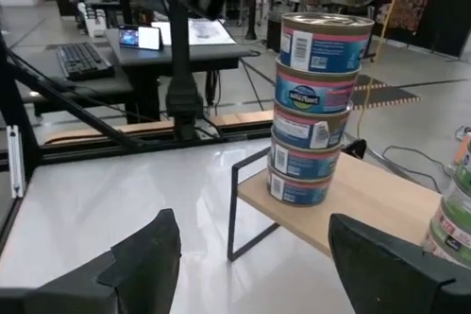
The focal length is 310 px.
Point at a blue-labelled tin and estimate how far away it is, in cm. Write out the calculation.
Location: (308, 131)
Edges: (273, 126), (344, 126)
Size in the image = 344 − 273 = 71 px
Real size ≈ 7.8 cm
Distance from the camera = focal length × real size / size in the image = 310 × 7.8 / 71 = 34.1 cm
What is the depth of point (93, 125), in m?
0.72
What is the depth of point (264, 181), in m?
0.43
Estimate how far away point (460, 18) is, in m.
4.58
